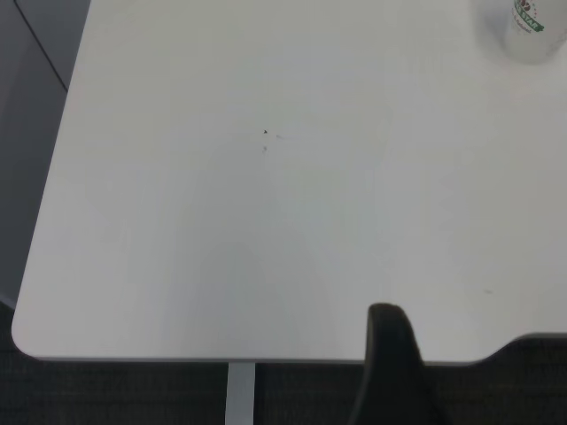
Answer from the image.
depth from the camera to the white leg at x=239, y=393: 123.4 cm.
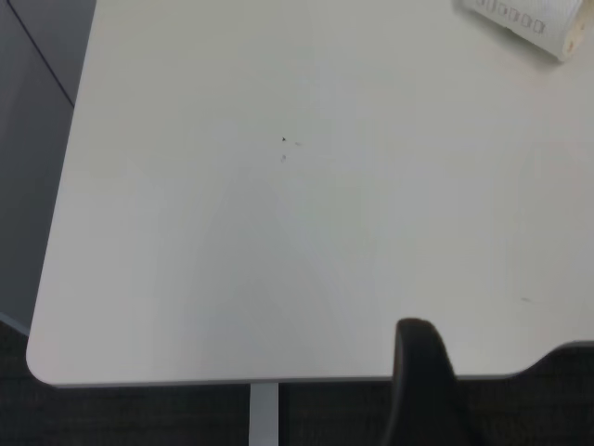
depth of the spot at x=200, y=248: 52.5 cm.
